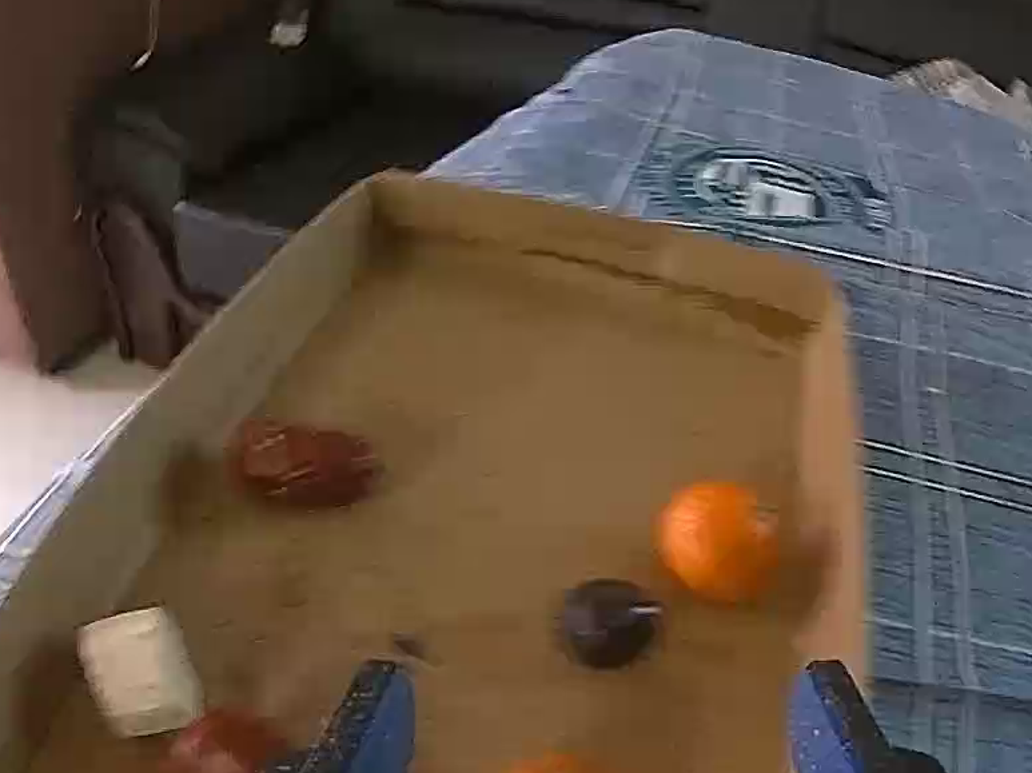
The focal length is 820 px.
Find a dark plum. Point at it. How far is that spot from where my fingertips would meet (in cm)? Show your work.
Where the fingertips would meet: at (603, 676), depth: about 13.1 cm
Dark plum: at (605, 622), depth: about 20.8 cm
Ahead = object depth - fingertip depth = 20.8 - 13.1 = 7.7 cm
Right of the fingertips: about 0.0 cm
Down from the fingertips: about 0.6 cm
Total distance = sqrt(ahead^2 + right^2 + down^2) = sqrt(7.7^2 + 0.0^2 + 0.6^2) = 7.7 cm
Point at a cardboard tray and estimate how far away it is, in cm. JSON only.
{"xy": [475, 353], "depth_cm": 30.4}
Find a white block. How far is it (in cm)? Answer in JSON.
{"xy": [142, 673], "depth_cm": 16.6}
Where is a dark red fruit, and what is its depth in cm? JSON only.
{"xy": [305, 462], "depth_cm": 22.9}
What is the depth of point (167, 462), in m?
0.23
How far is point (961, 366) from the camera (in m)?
0.35
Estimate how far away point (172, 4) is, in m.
1.17
